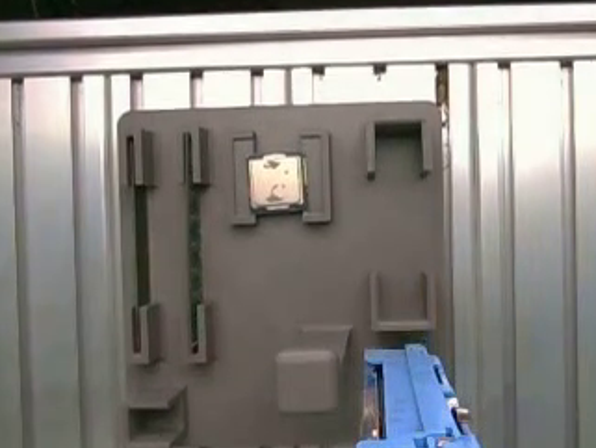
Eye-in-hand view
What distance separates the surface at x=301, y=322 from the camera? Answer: About 46.9 centimetres.
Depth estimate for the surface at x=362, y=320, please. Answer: It's roughly 46.6 centimetres from the lens.
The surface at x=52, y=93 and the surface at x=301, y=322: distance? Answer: I get 22.3 centimetres.
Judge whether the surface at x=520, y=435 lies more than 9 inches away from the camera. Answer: Yes
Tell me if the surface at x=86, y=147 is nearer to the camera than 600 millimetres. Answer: Yes
